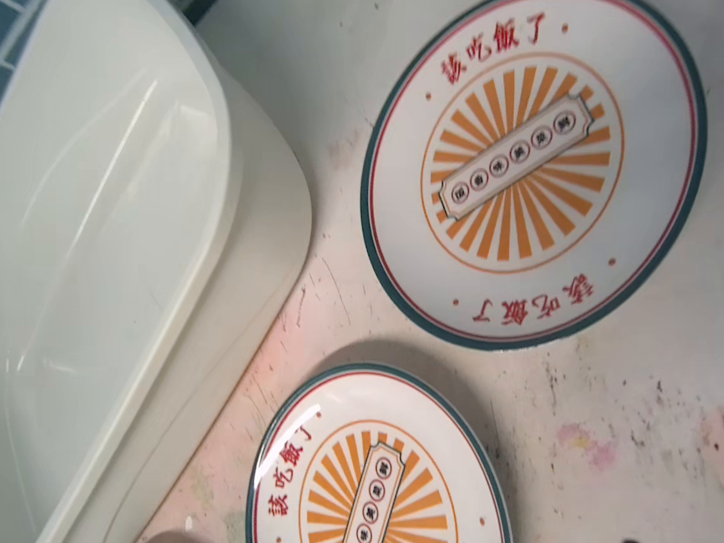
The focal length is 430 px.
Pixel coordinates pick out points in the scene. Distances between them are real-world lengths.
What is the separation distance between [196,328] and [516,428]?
0.595 feet

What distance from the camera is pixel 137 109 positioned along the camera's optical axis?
1.537 ft

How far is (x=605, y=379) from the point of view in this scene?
18.6 cm

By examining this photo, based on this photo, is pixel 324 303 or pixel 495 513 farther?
pixel 324 303

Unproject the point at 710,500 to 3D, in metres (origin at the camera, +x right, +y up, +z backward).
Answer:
(0.144, -0.088, -0.151)

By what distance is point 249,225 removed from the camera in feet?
0.84

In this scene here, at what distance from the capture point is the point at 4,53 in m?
0.49

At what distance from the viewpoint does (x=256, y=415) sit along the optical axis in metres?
0.32

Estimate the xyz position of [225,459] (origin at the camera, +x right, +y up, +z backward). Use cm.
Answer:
(-9.8, -13.3, -33.5)

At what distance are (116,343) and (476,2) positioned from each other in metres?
0.40

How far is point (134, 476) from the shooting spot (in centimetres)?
30.4

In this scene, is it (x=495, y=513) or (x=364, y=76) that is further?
(x=364, y=76)

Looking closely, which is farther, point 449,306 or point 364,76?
point 364,76

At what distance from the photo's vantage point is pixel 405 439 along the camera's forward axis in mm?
244

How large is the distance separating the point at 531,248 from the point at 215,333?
7.39 inches

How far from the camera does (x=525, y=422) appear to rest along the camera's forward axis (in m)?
0.20

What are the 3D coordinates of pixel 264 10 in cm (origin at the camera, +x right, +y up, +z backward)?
(-7.3, 19.6, -39.5)

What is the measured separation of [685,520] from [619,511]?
0.03 metres

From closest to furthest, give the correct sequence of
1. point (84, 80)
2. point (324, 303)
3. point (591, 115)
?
point (591, 115), point (324, 303), point (84, 80)

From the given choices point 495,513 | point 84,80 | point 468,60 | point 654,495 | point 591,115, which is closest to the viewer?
point 654,495

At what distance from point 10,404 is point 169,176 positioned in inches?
12.03

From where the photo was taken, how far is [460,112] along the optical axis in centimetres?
25.8

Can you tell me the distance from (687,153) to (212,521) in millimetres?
373
